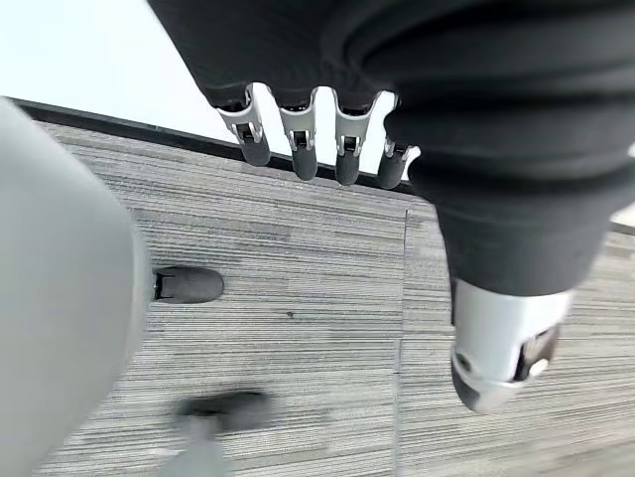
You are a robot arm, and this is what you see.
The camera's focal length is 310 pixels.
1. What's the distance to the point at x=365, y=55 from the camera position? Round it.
Around 6 centimetres.
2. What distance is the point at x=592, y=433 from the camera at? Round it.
Around 82 centimetres.
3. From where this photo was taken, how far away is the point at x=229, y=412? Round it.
Around 53 centimetres.
